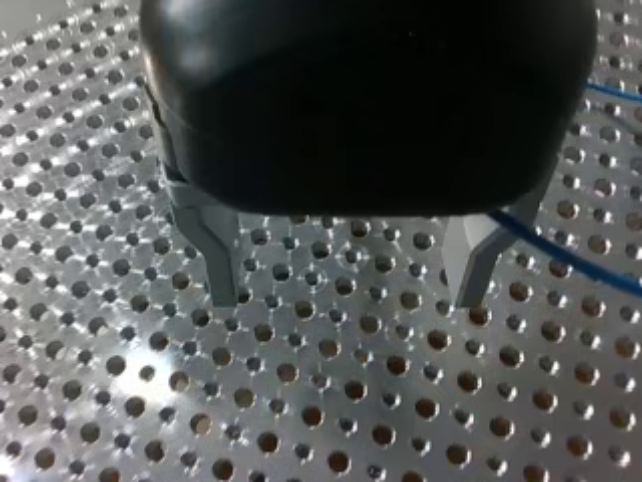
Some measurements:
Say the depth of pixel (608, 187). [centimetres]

27.5 centimetres

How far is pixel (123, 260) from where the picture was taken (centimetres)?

27.3 centimetres

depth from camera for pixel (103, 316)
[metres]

0.261 metres

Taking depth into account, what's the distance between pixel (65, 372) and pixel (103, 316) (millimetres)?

28 millimetres

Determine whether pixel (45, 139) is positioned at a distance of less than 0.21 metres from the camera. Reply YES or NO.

NO

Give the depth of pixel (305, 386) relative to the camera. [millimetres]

243 millimetres

